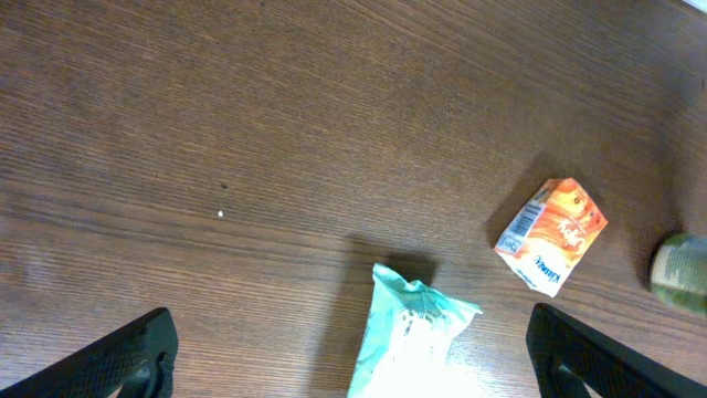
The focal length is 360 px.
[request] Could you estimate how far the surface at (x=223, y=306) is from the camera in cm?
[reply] 22.1cm.
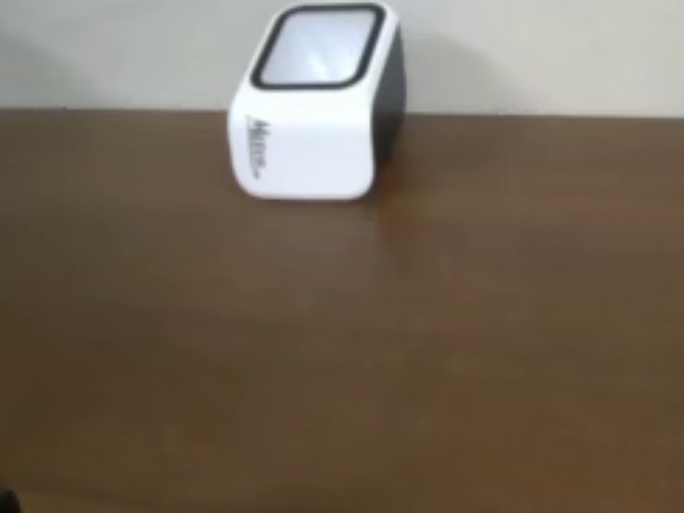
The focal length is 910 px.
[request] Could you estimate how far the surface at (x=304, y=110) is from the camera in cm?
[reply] 53.6cm.
